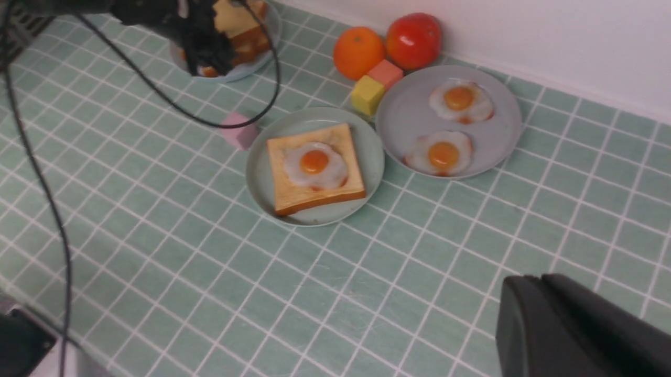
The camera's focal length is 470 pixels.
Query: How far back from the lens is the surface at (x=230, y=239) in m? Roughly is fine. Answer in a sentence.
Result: The camera sees the surface at (x=230, y=239) at a depth of 0.62 m.
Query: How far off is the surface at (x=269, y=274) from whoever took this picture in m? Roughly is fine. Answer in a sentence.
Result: The distance between the lens and the surface at (x=269, y=274) is 0.58 m.
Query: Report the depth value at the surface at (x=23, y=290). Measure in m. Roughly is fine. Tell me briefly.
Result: The surface at (x=23, y=290) sits 0.62 m from the camera.
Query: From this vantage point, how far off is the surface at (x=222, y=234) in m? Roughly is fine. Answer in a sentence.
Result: The camera is separated from the surface at (x=222, y=234) by 0.62 m.
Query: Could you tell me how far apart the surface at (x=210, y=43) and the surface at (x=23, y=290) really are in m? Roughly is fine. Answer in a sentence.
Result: In the real scene, the surface at (x=210, y=43) and the surface at (x=23, y=290) are separated by 0.41 m, point to point.
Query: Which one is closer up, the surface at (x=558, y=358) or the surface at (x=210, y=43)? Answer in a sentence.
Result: Between the surface at (x=558, y=358) and the surface at (x=210, y=43), the one closer to the camera is the surface at (x=558, y=358).
